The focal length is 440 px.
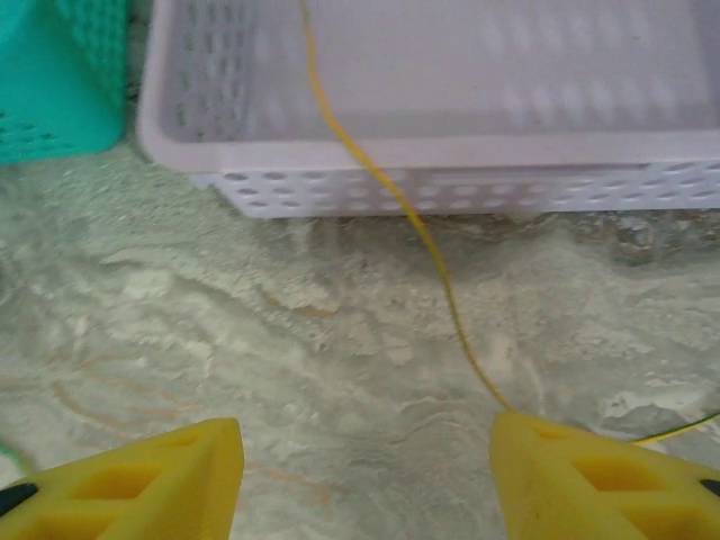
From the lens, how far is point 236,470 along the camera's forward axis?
9.2 cm

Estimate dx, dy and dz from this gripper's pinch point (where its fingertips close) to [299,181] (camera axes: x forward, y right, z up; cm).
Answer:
(7.2, -2.4, 6.9)

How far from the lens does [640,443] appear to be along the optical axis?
7.31 inches

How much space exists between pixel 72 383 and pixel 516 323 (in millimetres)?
208

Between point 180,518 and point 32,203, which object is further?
point 32,203

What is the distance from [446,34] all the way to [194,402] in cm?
22.8

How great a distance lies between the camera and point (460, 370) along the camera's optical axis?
0.646 ft

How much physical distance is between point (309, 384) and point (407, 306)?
0.187 ft

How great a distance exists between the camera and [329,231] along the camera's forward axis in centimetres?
21.6

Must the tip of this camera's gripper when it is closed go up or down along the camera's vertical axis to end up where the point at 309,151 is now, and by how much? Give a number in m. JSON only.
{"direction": "up", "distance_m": 0.072}

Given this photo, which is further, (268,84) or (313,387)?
(268,84)

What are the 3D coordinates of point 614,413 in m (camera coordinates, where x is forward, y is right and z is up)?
(0.189, 0.110, -0.062)

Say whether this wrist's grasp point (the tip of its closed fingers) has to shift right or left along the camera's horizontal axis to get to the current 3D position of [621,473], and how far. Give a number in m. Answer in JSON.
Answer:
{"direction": "right", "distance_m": 0.042}

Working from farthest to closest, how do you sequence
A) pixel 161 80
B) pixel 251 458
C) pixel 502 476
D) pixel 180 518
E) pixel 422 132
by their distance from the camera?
pixel 422 132, pixel 251 458, pixel 161 80, pixel 502 476, pixel 180 518

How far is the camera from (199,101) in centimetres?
17.1

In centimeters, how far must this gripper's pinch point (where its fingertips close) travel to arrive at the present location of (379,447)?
10.6

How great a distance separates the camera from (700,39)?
8.88 inches

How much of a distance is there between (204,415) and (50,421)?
2.83 inches

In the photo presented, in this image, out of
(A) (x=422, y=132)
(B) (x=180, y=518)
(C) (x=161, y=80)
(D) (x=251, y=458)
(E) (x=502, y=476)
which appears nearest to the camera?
(B) (x=180, y=518)

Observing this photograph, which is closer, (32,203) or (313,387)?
(313,387)

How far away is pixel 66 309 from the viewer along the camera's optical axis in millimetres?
212

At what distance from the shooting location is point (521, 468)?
0.078 m

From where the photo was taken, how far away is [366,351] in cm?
20.1

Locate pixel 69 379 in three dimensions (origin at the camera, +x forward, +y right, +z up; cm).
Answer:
(20.3, -13.7, -5.1)

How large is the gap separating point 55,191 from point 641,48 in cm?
31.7

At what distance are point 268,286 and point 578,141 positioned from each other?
143 mm

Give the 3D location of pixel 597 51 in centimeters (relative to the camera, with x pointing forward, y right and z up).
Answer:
(23.1, 12.5, 11.6)
